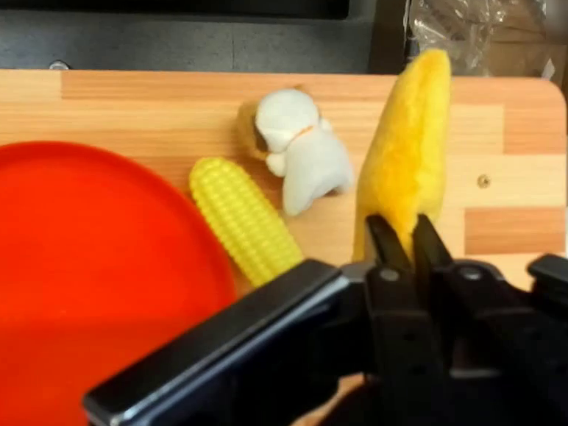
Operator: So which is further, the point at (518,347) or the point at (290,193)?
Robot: The point at (290,193).
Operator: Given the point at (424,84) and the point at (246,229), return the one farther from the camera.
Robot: The point at (246,229).
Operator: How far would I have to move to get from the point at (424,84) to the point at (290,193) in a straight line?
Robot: Approximately 118 millimeters.
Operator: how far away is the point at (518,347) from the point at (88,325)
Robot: Approximately 248 millimeters.
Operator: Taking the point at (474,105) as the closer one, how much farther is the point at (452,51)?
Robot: Approximately 539 millimeters.
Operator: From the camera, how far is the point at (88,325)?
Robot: Approximately 293 millimeters.
